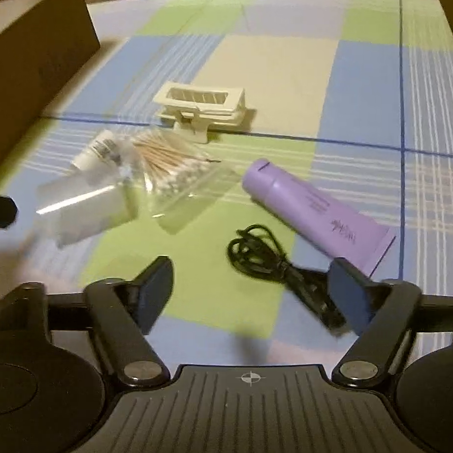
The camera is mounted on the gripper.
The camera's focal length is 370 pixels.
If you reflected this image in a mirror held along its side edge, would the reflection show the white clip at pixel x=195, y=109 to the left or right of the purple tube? right
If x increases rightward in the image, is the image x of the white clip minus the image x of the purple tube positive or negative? negative
